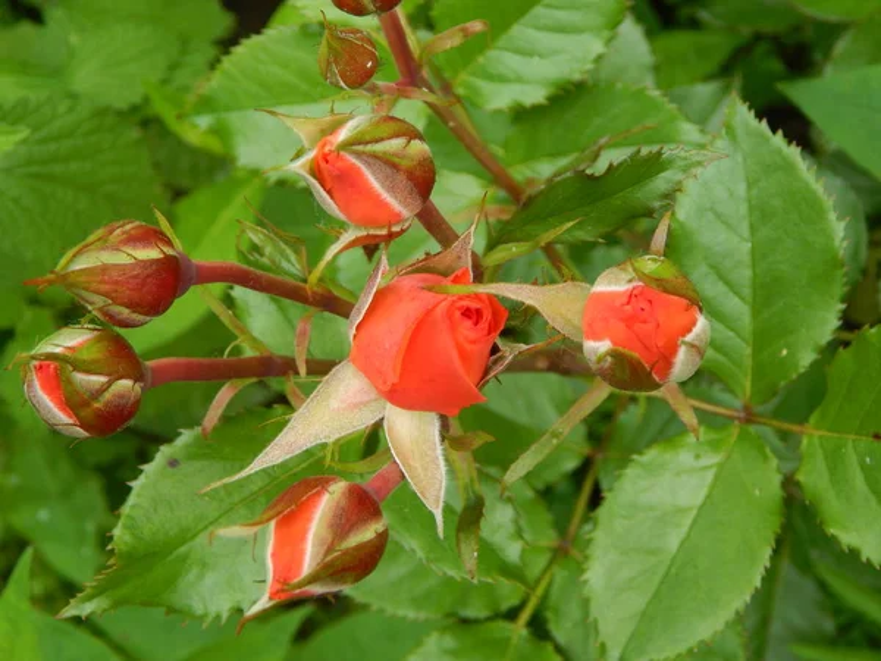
Estimate the distance between the camera and the red rose flower at pixel <428, 342>. In mm, please. Return JSON. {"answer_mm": 211}
For this image, is the camera closer to the rose stem at pixel <455, 124> or not, when compared with the open rose bloom at pixel <403, 370>? Return JSON. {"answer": false}
How far is the point at <684, 350> from where the picture was taken (mm)? Return JSON. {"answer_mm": 214}
Along the viewing direction, how far away is the rose bud at pixel <317, 539> (mm)? Return JSON. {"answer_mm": 224}
